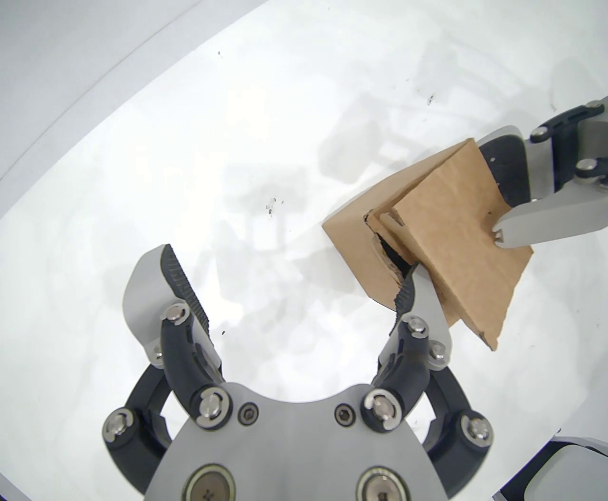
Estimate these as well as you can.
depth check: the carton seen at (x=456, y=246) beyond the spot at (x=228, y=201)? no
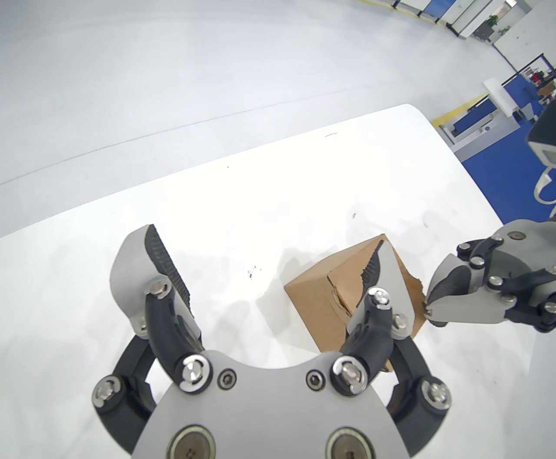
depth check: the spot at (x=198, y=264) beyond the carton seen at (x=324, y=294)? yes
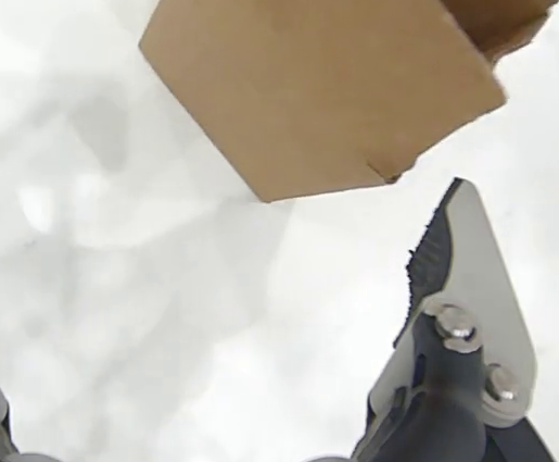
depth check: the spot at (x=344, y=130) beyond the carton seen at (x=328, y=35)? yes
